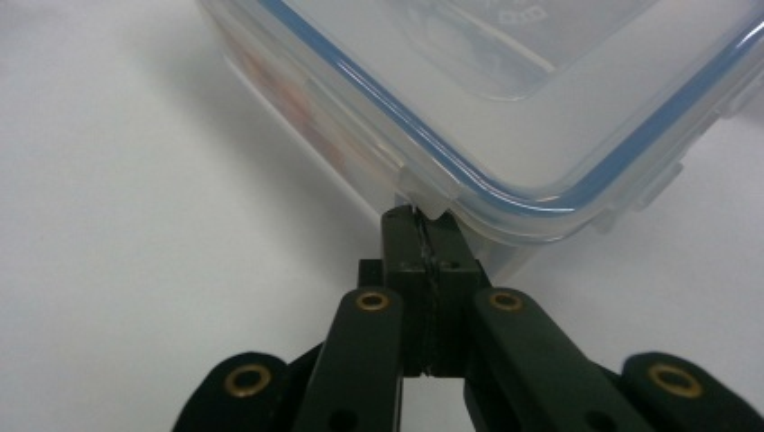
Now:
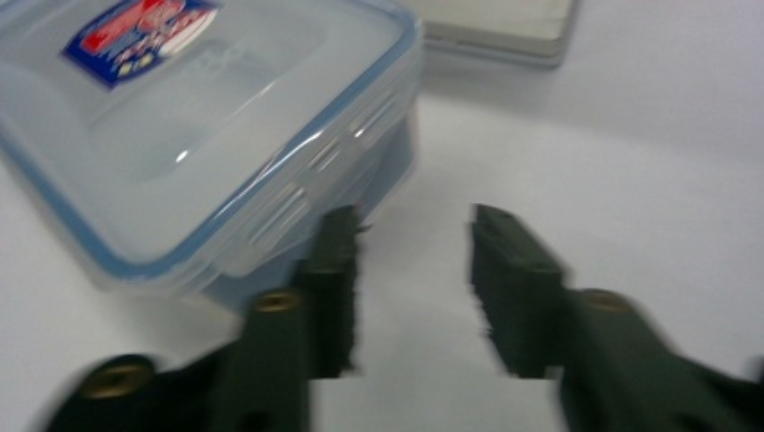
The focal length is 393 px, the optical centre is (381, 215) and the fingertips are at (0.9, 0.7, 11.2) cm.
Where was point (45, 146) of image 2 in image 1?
[345, 31]
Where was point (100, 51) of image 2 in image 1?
out of view
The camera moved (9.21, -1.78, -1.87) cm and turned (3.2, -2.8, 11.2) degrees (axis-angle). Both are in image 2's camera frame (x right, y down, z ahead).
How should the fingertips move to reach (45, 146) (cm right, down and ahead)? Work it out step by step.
Match in image 1: (345, 31)
Lens distortion: small
Without the rotation = (345, 31) rotated by (-3.2, 2.8, -11.2) degrees = (333, 66)
Parallax in x = 333 - 45 = 288 px
Pixels from centre = 333 - 381 = -48 px
Depth = (focal length * move right - pixels from centre * move ahead) / parallax = (393 * 9.21 - (-48) * (-1.87)) / 288 = (3619.53 - 89.76) / 288 = 3529.77 / 288 = 12.3 cm
Right of the camera = (x - centre x) * depth / focal length = (45 - 381) * 12.3 / 393 = -10.5 cm
Down from the camera = (y - centre y) * depth / focal length = (146 - 215) * 12.3 / 393 = -2.2 cm
From the fingertips = (right, down, depth) - fingertips = (-10.5, -2.2, 12.3) - (0.9, 0.7, 11.2) = (-11.4, -2.9, 1.1) cm
Would the fingertips close on that exact spot? no
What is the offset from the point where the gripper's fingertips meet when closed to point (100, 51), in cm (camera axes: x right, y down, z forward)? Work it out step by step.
Match in image 1: out of view, so can't triangulate
Depth ~ 14.2 cm
Right of the camera ~ -10.3 cm
Down from the camera ~ -6.0 cm
From the fingertips = (right, down, depth) - fingertips = (-10.3, -6.0, 14.2) - (0.9, 0.7, 11.2) = (-11.2, -6.7, 3.0) cm
Would the fingertips close on that exact spot? no
